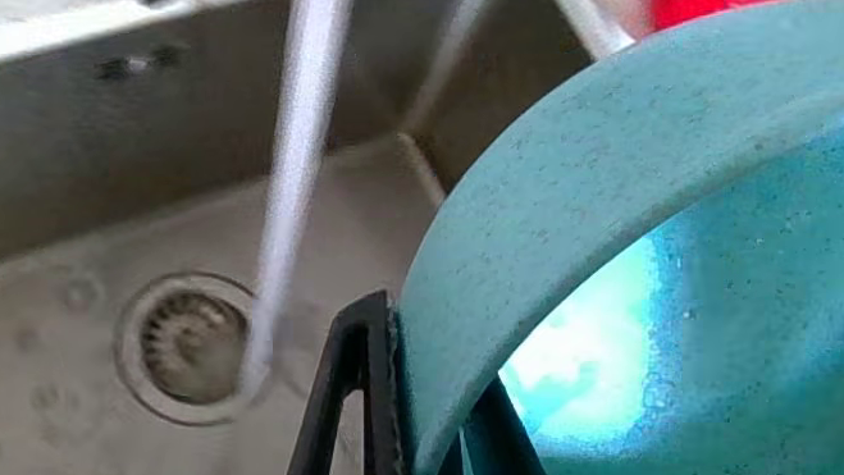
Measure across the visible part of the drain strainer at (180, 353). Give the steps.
Physical size ≈ 11.4 cm
Endpoints: (174, 421), (188, 272)
Size in pixels = sqrt((188 - 174)^2 + (421 - 272)^2) = 150 px
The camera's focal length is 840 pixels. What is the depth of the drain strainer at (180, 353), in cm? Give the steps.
Distance from the camera = focal length * physical size / size in pixels = 840 * 11.4 / 150 = 63.8 cm
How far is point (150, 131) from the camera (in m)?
0.539
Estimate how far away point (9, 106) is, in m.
0.456
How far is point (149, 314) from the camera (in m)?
0.609
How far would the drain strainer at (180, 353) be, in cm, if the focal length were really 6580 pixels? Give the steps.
Distance from the camera = focal length * physical size / size in pixels = 6580 * 11.4 / 150 = 500.1 cm
